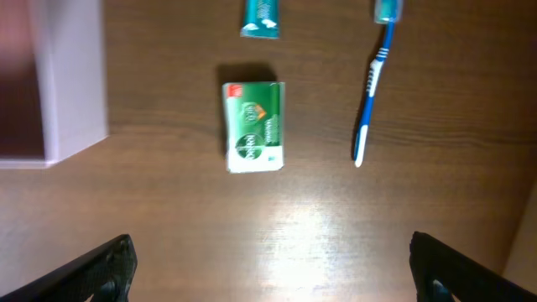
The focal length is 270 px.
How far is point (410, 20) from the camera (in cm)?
29.0
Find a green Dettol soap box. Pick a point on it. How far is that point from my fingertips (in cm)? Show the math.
Where the fingertips would meet: at (265, 250), depth ≈ 9.5 cm
Green Dettol soap box: at (252, 99), depth ≈ 25.7 cm
Forward = object depth - fingertip depth = 25.7 - 9.5 = 16.2 cm
Right of the fingertips ≈ -1.2 cm
Down from the fingertips ≈ -8.3 cm
Straight-line distance = √(forward² + right² + down²) = √(16.2² + (-1.2)² + (-8.3)²) = 18.2 cm
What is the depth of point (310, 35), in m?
0.278
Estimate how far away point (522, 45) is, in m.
0.318
